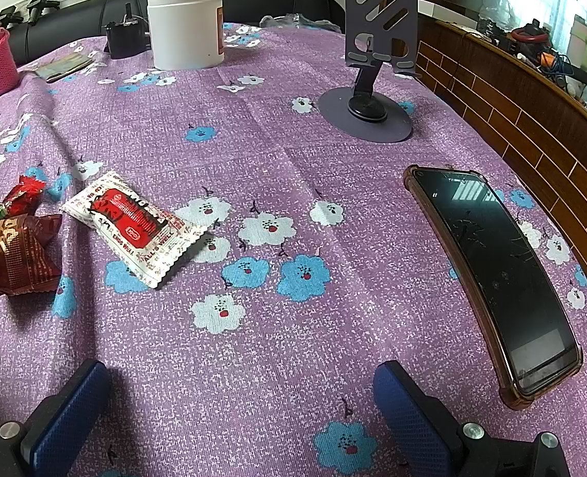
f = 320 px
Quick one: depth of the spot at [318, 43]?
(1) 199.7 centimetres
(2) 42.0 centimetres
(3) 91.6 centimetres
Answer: 2
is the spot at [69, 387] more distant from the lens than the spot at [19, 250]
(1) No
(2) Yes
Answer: 1
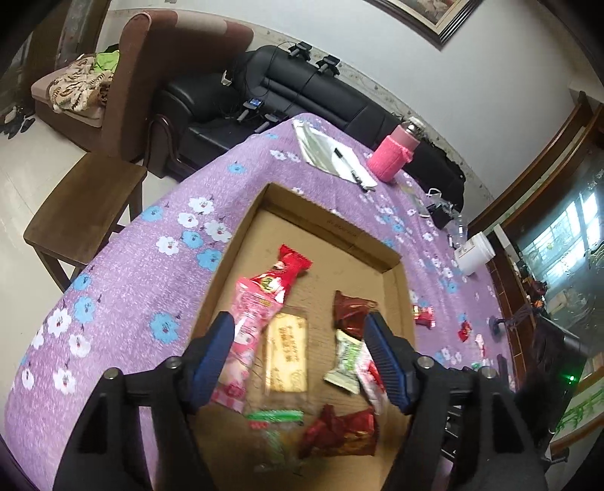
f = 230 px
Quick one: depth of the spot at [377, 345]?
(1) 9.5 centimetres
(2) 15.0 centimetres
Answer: 1
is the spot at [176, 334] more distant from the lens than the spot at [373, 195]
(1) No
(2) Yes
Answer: 1
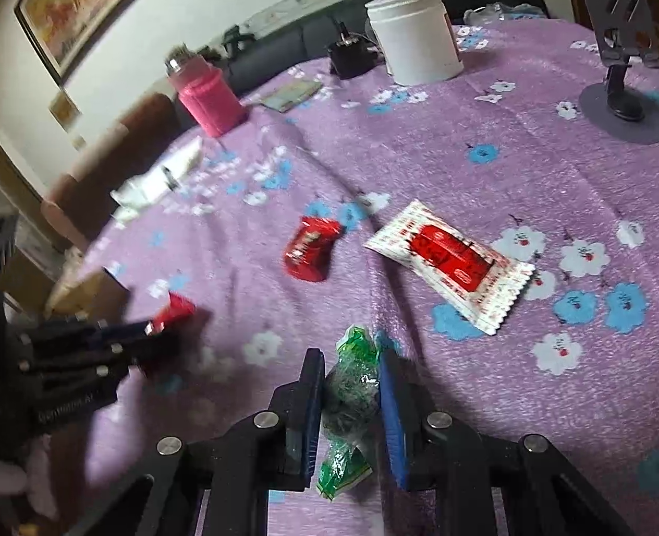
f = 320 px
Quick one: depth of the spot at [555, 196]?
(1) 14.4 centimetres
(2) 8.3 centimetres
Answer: 1
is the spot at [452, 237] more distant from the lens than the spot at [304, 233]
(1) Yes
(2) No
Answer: 2
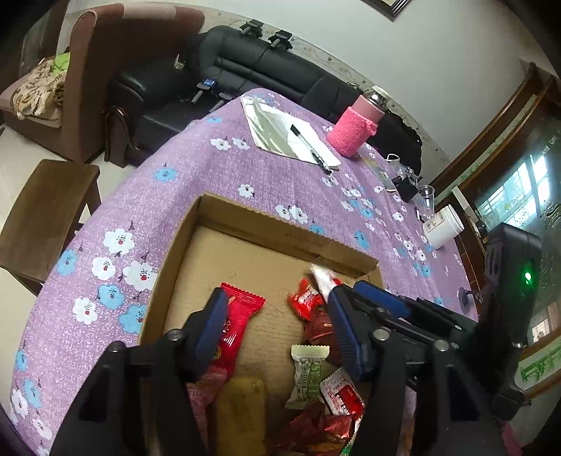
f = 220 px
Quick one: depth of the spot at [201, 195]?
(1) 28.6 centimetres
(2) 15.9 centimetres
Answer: 2
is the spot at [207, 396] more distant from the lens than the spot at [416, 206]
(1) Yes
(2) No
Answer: 2
